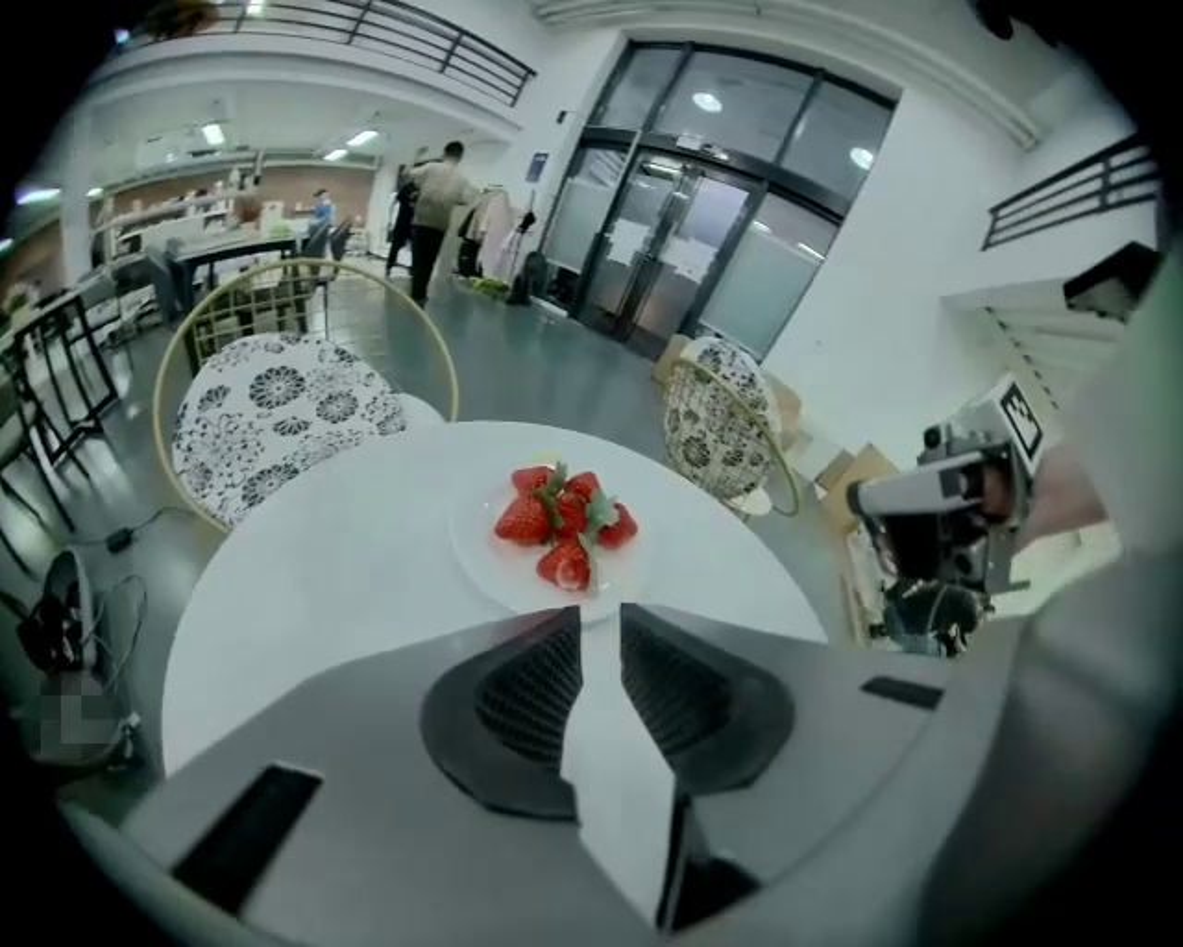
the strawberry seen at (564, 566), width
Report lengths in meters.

0.033 meters

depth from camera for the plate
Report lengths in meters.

0.164 meters

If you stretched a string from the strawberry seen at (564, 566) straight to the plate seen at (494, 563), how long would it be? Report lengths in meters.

0.044 meters

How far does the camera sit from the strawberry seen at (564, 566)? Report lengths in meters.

0.168 meters

